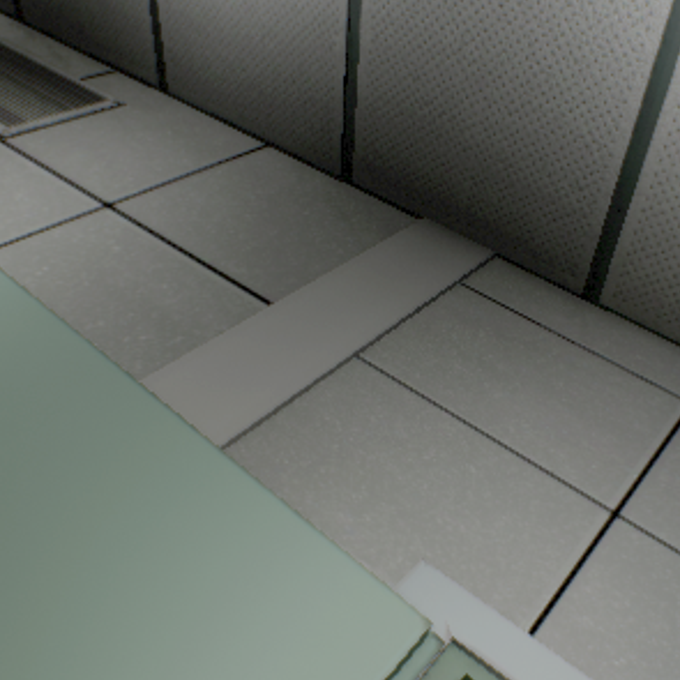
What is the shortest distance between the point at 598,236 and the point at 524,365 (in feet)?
1.51

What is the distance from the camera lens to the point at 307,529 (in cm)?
140

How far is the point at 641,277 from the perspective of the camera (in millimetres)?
2046

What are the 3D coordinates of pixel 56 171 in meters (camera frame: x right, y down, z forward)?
(-0.93, -0.57, 2.69)

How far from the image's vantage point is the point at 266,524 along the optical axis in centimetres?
140

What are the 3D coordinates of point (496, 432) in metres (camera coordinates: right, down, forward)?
(0.40, 0.23, 1.79)

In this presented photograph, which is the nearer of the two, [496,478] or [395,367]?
[496,478]

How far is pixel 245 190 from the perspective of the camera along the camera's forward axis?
8.74 ft

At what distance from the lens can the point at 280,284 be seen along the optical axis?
2.24 meters

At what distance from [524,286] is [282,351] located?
819mm

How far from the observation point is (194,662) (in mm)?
1208

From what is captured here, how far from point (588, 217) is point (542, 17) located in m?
0.56

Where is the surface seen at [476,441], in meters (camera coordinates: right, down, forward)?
(0.34, 0.25, 1.76)

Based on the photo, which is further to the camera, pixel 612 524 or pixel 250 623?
pixel 612 524

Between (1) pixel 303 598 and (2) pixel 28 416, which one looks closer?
(1) pixel 303 598

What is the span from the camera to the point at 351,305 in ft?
6.97

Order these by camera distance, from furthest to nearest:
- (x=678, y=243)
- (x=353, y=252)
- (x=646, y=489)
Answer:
(x=353, y=252) > (x=678, y=243) > (x=646, y=489)

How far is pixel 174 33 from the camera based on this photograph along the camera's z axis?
3.00 metres

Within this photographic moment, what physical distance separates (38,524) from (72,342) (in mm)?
459

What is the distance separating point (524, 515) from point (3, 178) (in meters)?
2.04

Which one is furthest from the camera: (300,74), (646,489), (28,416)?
(300,74)

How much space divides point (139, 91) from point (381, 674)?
2733mm

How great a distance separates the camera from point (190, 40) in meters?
2.95
